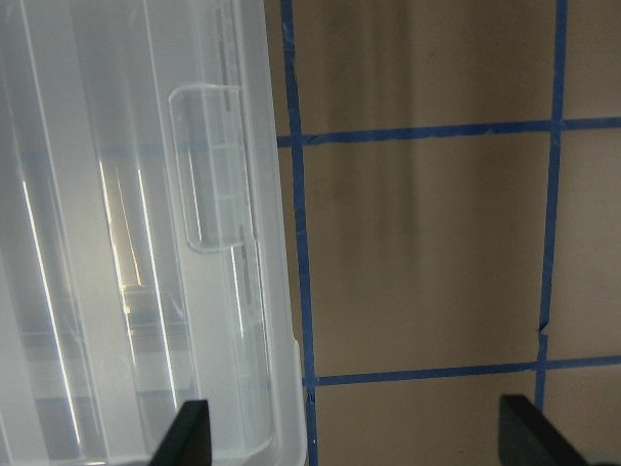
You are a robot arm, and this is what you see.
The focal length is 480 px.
Looking at this photo, what's the depth of the point at 532,366 in cm? Number only. 48.6
Looking at this photo, what's the depth of the point at 522,293 in cm? Number only. 46.8
Looking at this photo, what's the depth of the point at 287,143 in cm? Number only. 42.9
Looking at this photo, what's the depth of the point at 389,163 in cm? Number only. 43.5
Looking at this photo, what's the depth of the point at 584,443 in cm? Number only. 51.0
Looking at this photo, what's the depth of the point at 557,244 in cm? Number only. 45.7
Tell me the distance between the camera and the point at 275,186. Measure in cm. Number only. 25.1
